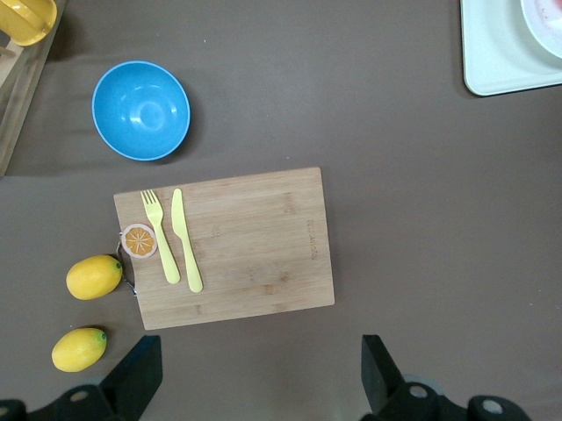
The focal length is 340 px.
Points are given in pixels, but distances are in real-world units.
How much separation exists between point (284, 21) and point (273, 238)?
333mm

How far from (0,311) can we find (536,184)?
935mm

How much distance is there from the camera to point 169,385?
614 millimetres

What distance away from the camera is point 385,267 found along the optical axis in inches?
23.20

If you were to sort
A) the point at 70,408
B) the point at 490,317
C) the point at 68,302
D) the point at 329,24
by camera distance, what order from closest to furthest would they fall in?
1. the point at 70,408
2. the point at 329,24
3. the point at 68,302
4. the point at 490,317

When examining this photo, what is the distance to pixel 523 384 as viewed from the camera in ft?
2.119

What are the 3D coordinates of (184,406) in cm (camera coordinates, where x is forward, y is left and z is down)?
(62.4, 18.3, 35.6)

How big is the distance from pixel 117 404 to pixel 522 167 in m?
0.660

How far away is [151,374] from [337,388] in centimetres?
57.5

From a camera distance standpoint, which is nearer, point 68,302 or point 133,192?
point 133,192

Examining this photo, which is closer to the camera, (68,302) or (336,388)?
(68,302)

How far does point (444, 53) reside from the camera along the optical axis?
1.728 feet

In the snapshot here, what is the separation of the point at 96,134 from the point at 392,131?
18.43 inches

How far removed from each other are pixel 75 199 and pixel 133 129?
0.154 metres

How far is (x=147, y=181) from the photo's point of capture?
0.543 metres

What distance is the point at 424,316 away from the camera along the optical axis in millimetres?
610

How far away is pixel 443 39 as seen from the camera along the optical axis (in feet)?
1.715

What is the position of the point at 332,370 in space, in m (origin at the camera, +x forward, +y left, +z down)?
(0.622, -0.089, 0.287)

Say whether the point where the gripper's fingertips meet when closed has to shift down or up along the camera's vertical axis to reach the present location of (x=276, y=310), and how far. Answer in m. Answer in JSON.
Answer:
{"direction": "down", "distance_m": 0.102}

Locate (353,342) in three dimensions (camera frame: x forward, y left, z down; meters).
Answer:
(0.614, -0.126, 0.232)

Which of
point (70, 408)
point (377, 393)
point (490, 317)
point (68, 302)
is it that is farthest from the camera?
point (490, 317)

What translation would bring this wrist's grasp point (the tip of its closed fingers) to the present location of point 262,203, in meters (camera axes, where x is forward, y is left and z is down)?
(0.381, 0.023, -0.079)

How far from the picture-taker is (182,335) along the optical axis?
1.956 feet

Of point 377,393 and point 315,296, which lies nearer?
point 377,393

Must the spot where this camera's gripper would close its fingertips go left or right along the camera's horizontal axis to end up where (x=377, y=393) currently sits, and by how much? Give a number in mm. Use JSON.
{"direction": "right", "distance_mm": 44}

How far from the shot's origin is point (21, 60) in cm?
46.3

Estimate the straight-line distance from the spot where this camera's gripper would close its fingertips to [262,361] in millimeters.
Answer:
494
